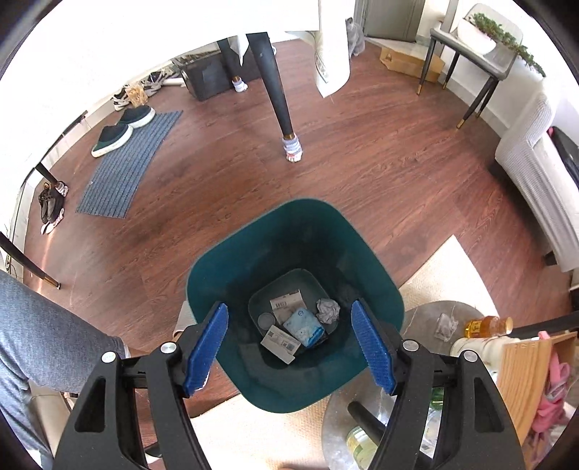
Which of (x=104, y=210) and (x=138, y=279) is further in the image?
(x=104, y=210)

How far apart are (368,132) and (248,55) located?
62.3 cm

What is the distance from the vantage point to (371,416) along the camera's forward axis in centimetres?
24.1

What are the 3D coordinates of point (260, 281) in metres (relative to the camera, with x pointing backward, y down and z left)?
(-0.485, 0.084, 0.063)

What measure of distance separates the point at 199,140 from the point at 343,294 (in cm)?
72.1

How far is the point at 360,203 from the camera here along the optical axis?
607mm

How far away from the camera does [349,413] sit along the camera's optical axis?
1.006 feet

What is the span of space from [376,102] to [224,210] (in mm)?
822

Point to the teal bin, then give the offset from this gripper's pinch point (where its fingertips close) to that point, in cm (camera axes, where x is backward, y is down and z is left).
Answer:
[294,253], offset (-31.7, -1.8, -1.0)

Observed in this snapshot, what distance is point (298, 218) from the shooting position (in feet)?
1.043

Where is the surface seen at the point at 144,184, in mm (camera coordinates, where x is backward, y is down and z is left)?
(-657, -215, 520)

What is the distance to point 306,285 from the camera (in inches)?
20.38

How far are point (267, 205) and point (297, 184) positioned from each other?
0.110m

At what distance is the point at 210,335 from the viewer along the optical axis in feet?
0.284

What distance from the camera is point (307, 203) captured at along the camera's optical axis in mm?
286

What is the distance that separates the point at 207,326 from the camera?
87 mm

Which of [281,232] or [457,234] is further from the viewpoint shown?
[457,234]
